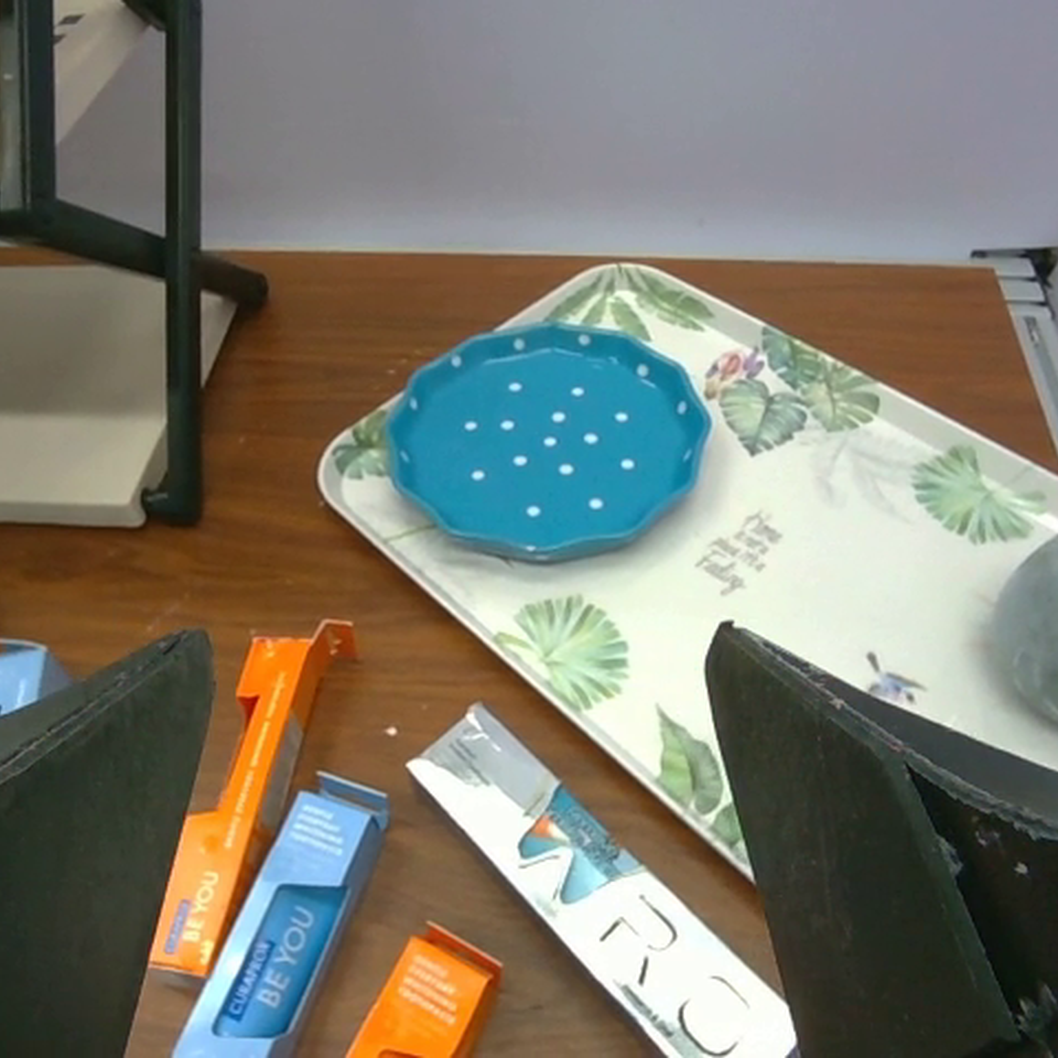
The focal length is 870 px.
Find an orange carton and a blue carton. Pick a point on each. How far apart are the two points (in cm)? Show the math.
Orange carton: at (223, 843), depth ≈ 38.2 cm
Blue carton: at (278, 953), depth ≈ 36.2 cm
Difference across the image ≈ 4.9 cm
Depth difference = 38.2 - 36.2 = 2.0 cm
Distance = sqrt(difference across the image^2 + depth difference^2) = sqrt(4.9^2 + 2.0^2) = 5.3 cm
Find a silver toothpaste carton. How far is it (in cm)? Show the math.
Location: (664, 968)
Edges: (567, 944), (645, 866)
Span in pixels = sqrt((645 - 567)^2 + (944 - 866)^2) = 110 px
True span ≈ 4.5 cm
Depth = focal length * true span / span in pixels = 870 * 4.5 / 110 = 35.6 cm
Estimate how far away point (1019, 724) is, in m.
0.417
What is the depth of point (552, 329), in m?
0.586
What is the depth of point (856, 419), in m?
0.545
